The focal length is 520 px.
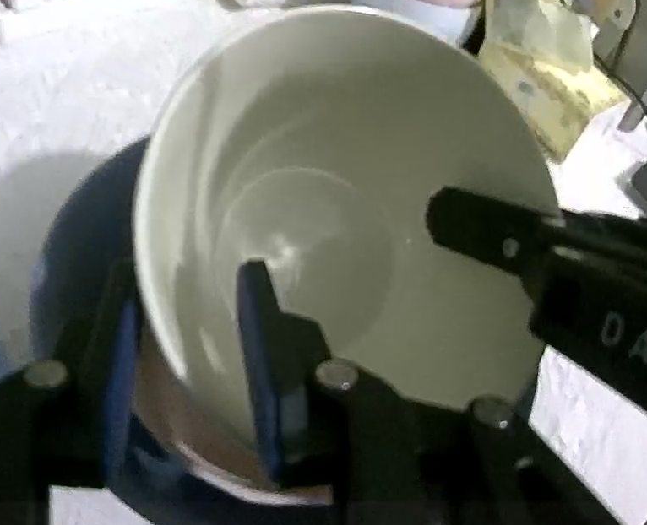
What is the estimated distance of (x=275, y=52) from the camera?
133mm

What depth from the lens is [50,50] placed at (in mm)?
318

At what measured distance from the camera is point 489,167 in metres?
0.156

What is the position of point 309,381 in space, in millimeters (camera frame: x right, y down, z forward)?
(-2, 20, 87)

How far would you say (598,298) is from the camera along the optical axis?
0.277 ft

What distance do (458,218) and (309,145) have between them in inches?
2.17

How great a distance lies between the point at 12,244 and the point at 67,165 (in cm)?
6.3

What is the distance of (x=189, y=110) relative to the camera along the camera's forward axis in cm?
11.7

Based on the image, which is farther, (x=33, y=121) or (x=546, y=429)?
(x=33, y=121)

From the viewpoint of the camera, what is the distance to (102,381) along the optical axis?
7.9cm

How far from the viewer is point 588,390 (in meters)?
0.268

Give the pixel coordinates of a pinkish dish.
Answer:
(190, 447)

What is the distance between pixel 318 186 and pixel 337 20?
62mm

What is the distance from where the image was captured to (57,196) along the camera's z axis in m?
0.248

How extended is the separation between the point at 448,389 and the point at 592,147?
355 millimetres

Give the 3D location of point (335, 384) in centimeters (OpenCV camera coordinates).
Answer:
(0.3, 2.0, 8.4)

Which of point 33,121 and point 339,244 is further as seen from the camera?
point 33,121

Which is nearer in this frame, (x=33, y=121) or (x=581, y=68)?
(x=33, y=121)
